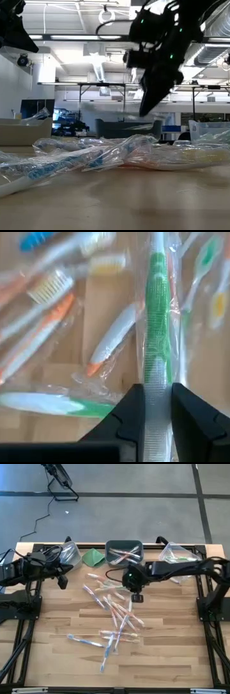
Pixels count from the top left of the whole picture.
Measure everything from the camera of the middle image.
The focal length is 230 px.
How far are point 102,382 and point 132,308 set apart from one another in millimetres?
63

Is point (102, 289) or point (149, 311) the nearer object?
point (149, 311)

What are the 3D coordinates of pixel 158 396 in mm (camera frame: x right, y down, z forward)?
(19, 21, 99)

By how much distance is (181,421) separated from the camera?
7.7 centimetres

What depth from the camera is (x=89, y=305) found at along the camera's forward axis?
18.7 centimetres

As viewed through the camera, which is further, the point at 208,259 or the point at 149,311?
the point at 208,259

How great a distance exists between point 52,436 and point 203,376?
0.418ft

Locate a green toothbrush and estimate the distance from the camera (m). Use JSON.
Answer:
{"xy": [156, 331], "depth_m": 0.109}

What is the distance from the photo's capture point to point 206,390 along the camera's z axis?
182 millimetres

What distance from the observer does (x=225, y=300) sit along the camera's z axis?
192 mm

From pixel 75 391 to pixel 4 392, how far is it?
52mm

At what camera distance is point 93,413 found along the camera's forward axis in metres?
0.173

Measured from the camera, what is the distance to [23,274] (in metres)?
0.182

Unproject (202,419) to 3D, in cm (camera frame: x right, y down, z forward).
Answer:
(2.6, 2.2, 6.6)

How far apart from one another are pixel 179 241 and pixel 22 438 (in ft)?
0.663

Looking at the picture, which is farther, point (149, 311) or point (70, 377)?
point (70, 377)

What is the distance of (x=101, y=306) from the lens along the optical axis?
187mm

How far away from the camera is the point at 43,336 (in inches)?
7.09
